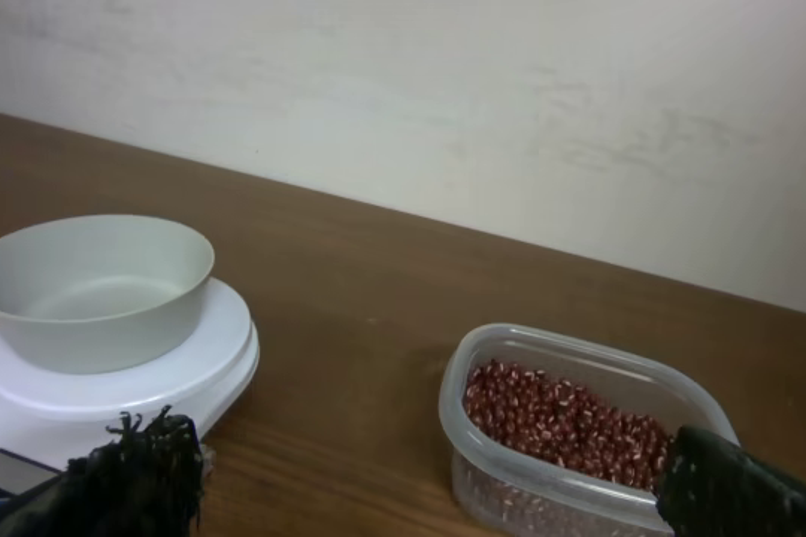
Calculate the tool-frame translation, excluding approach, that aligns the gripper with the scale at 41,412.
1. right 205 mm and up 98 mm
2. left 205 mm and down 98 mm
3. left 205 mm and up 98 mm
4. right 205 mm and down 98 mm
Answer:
2. left 205 mm and down 98 mm
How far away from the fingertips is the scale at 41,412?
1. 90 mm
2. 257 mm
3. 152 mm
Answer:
2. 257 mm
